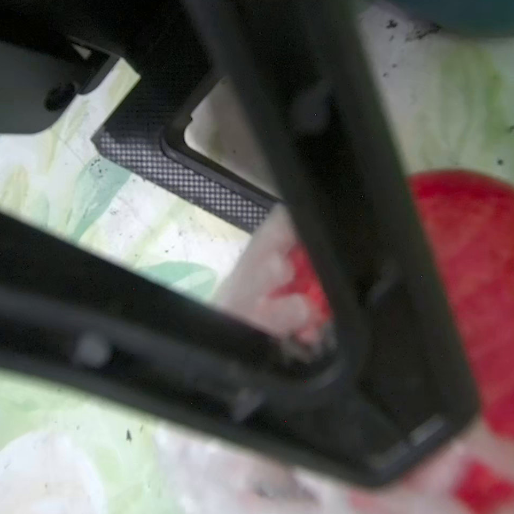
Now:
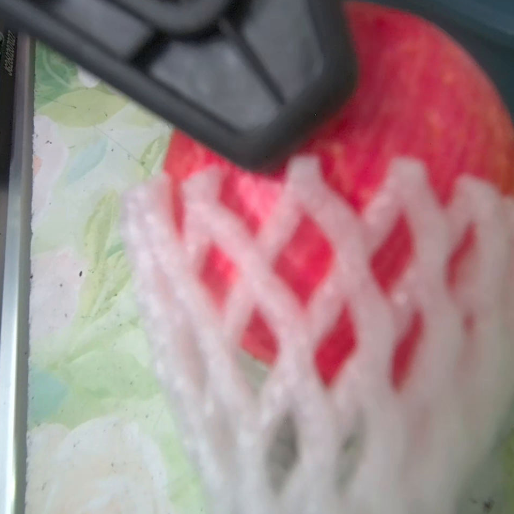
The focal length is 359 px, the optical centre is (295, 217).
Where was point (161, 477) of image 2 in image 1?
[99, 495]
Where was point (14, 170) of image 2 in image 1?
out of view
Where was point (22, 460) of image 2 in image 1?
out of view
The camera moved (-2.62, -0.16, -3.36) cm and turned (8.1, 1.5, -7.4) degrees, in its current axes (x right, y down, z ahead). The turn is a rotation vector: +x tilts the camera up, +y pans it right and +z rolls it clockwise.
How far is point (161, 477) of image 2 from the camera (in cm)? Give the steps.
Match in image 1: (99, 495)
Lens distortion: small, but non-square pixels can throw off triangulation
Estimated depth ≈ 13.4 cm
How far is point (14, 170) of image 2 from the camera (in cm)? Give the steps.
Match in image 1: out of view, so can't triangulate
Estimated depth ≈ 21.5 cm
